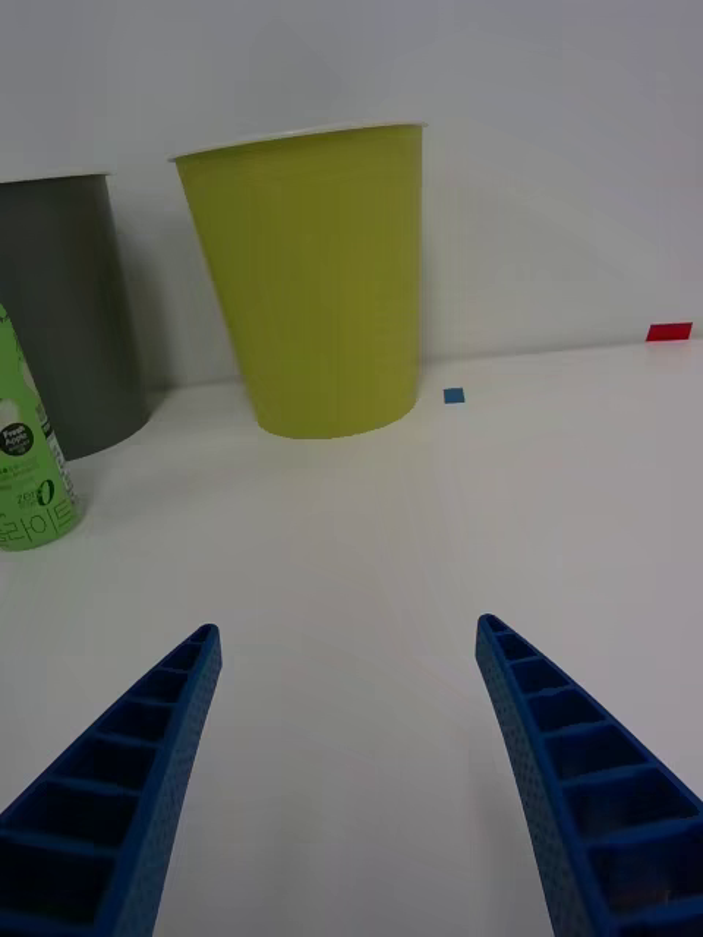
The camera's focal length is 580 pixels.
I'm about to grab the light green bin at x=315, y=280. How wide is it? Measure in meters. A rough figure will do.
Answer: About 0.17m
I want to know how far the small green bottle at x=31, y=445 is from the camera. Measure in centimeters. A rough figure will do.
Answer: About 37cm
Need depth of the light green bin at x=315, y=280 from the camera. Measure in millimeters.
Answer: About 424mm
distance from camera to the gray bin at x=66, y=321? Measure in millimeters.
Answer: About 472mm
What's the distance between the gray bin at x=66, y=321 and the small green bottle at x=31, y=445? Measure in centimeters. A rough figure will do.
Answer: About 15cm
